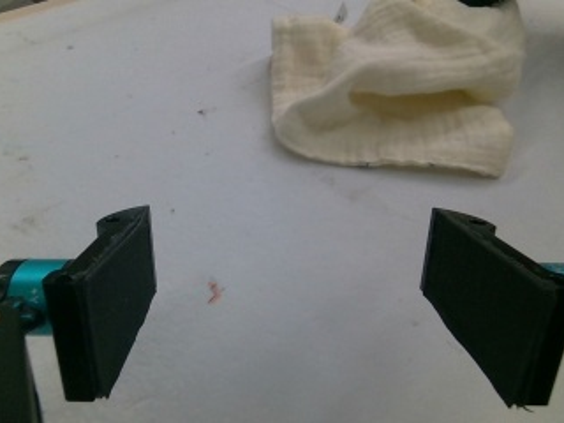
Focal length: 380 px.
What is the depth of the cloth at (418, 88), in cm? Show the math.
Actual size ≈ 15.4 cm
Edges: (272, 88), (513, 88)
Size in pixels = 513 - 272 = 241 px
Depth = focal length × actual size / size in pixels = 380 × 15.4 / 241 = 24.3 cm
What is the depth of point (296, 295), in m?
0.172
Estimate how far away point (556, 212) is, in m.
0.204
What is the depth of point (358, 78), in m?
0.230
